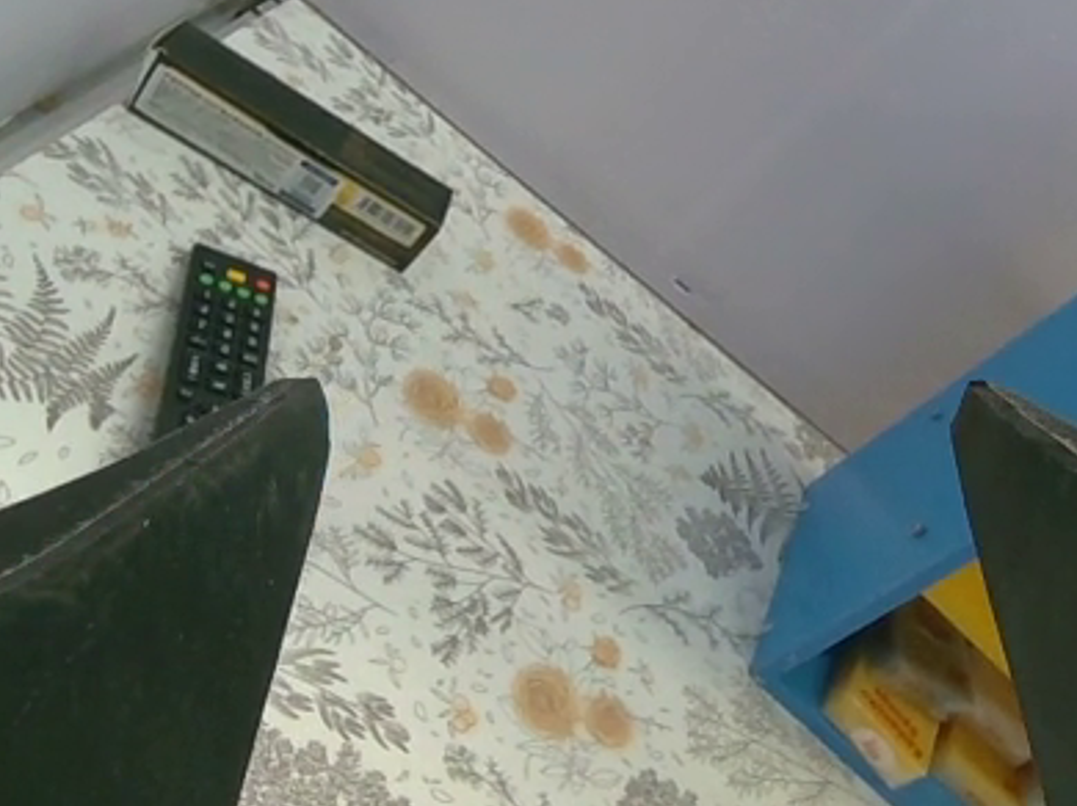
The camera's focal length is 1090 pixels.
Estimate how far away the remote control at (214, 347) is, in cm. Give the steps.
Physical size ≈ 4.3 cm
Edge pixels: (175, 339), (265, 358)
Size in the image = sqrt((265 - 175)^2 + (358 - 339)^2) = 92 px
Distance = focal length * physical size / size in the image = 1090 * 4.3 / 92 = 50.9 cm
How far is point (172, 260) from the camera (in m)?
0.572
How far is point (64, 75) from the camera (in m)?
0.620
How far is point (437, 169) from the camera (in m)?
0.774
